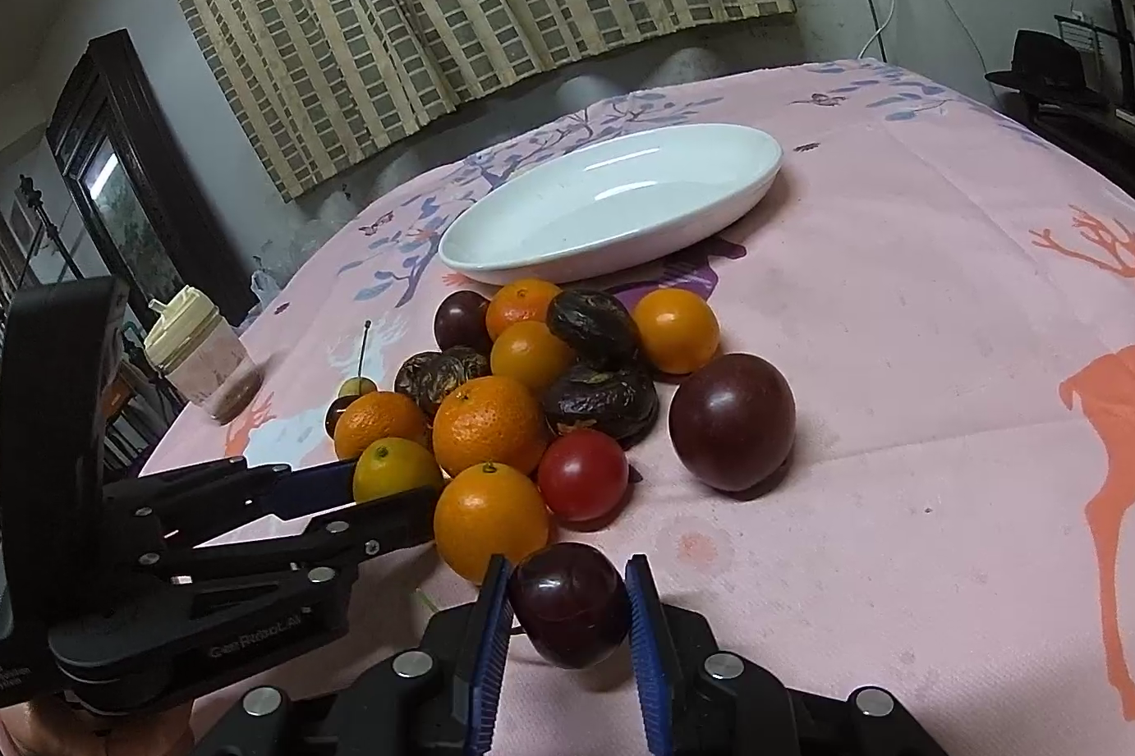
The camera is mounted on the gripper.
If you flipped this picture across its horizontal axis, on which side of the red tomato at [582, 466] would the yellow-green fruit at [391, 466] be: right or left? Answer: left
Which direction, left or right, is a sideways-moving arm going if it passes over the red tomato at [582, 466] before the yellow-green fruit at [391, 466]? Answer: left
